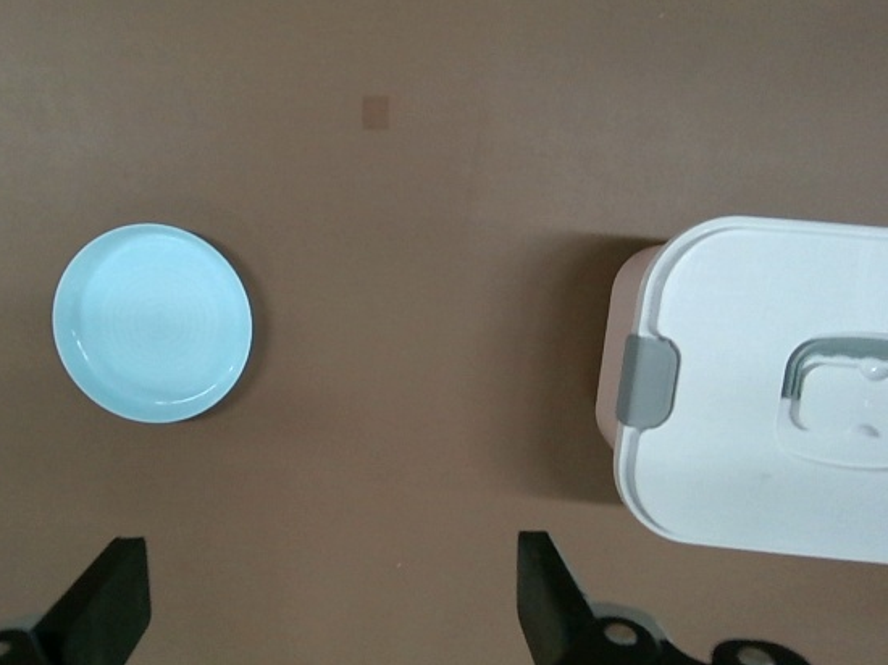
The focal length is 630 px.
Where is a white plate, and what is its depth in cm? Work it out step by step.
Position in the image: (150, 310)
Opposite edges: (54, 323), (251, 323)
Size in pixels = 251 − 54 = 197 px
Actual size ≈ 18.2 cm
Depth = focal length × actual size ÷ size in pixels = 630 × 18.2 ÷ 197 = 58.2 cm
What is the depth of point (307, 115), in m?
0.56
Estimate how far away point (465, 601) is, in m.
0.62
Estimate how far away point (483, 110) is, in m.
0.56
